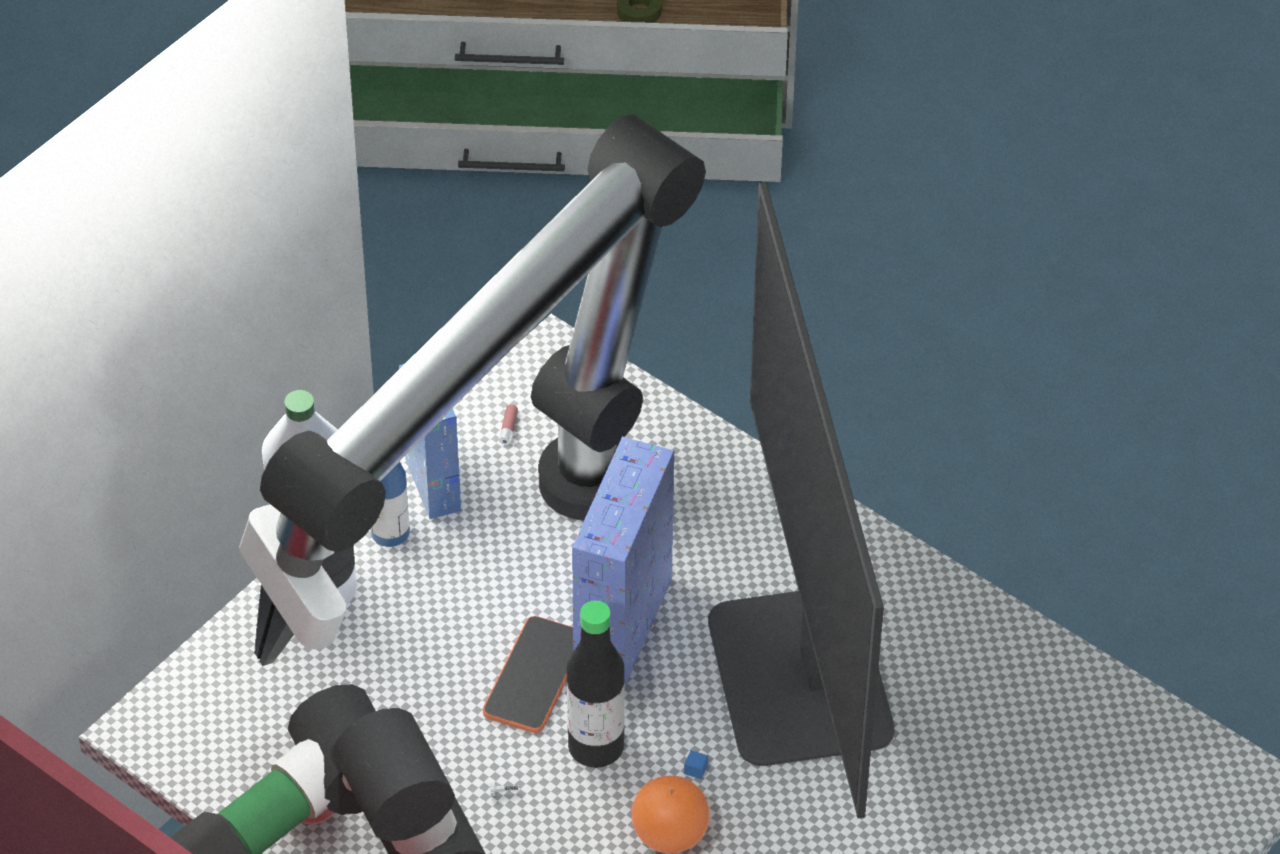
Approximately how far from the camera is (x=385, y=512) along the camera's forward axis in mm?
4145

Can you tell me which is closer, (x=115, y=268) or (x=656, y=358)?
(x=115, y=268)

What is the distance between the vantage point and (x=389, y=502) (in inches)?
162.69

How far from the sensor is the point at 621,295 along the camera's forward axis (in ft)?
13.181

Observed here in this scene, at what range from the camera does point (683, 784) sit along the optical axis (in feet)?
12.793

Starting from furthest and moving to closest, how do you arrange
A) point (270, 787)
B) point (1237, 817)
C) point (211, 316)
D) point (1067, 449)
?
point (1067, 449) → point (211, 316) → point (1237, 817) → point (270, 787)

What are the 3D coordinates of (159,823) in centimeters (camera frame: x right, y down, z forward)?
(-63.1, 52.1, 495.8)

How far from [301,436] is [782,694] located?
654 mm

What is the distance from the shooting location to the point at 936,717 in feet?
13.268

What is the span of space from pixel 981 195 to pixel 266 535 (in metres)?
2.160

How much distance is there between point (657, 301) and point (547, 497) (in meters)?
1.392

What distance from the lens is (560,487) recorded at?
420.3 centimetres

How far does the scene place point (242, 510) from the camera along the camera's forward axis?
4.720 meters

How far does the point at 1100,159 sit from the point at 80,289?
2.087 metres

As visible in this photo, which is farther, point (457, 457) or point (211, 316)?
point (211, 316)

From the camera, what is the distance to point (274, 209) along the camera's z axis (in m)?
4.423

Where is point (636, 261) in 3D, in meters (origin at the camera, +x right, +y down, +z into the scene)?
(-0.004, -0.175, 3.993)
